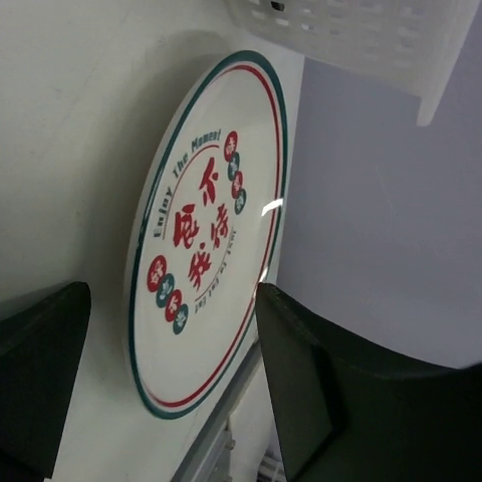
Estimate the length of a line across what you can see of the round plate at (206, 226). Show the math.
Real span ≈ 17.0 cm
Opposite edges: (162, 417), (246, 51)
Apparent span = sqrt((246 - 162)^2 + (417 - 51)^2) = 376 px
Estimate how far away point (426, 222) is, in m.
0.394
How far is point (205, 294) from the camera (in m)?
0.238
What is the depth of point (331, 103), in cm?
38.3
